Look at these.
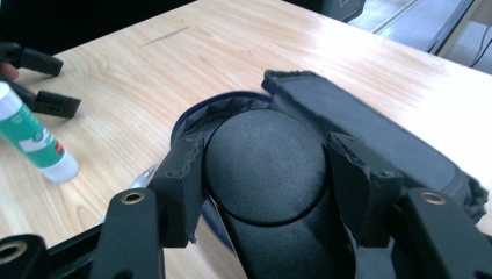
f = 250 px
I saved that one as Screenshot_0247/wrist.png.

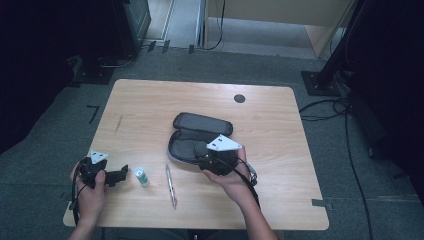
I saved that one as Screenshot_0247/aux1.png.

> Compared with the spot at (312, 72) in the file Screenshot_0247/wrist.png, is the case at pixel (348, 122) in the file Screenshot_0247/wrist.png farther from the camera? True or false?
false
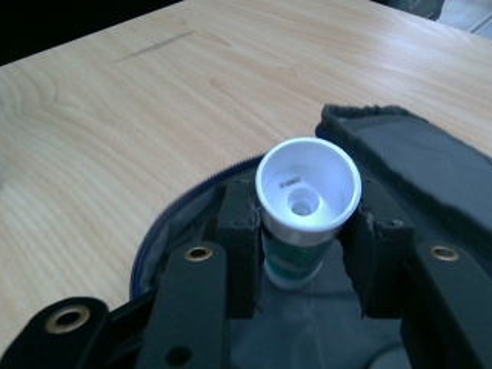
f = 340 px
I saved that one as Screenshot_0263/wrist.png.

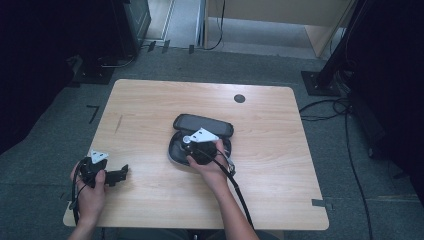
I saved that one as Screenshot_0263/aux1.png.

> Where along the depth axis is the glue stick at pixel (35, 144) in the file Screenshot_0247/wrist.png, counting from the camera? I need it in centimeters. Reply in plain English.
The camera is 19.5 cm from the glue stick at pixel (35, 144) in the file Screenshot_0247/wrist.png.
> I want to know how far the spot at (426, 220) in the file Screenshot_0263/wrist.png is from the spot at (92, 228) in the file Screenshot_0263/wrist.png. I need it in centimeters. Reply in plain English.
17.9 cm or so.
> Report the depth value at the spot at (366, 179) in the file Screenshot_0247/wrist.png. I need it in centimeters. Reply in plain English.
The depth is 6.8 cm.
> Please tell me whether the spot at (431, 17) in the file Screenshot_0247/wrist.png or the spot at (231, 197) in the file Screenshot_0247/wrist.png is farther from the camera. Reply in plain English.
The spot at (431, 17) in the file Screenshot_0247/wrist.png lies farther out.
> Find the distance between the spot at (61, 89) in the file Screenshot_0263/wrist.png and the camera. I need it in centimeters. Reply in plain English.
Estimated at 29.7 cm.
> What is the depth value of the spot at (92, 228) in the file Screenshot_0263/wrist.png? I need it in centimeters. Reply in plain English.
Depth: 20.1 cm.
